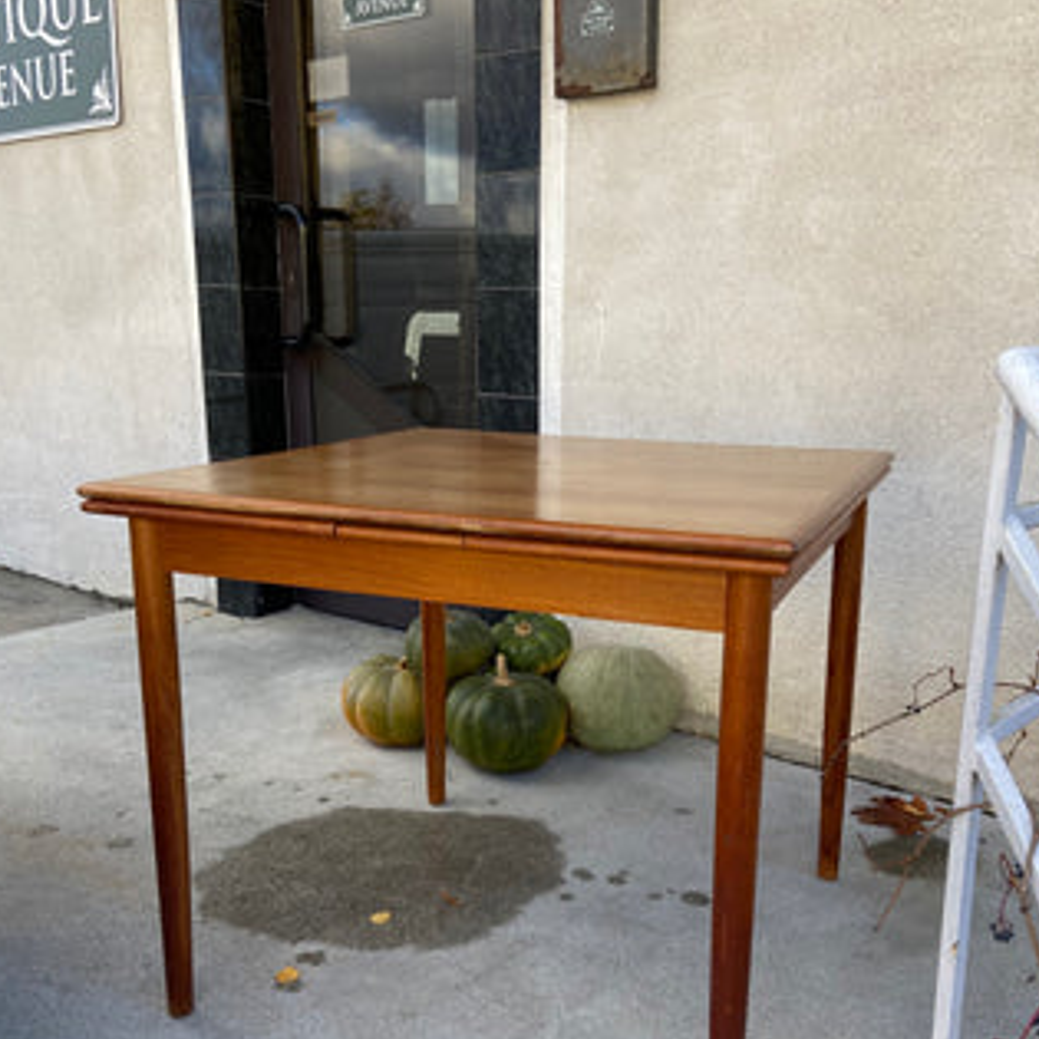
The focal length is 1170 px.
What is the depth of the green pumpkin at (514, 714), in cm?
278.5
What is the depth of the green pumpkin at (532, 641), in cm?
310.7
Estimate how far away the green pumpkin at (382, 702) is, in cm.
294.7
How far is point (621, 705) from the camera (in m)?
2.959
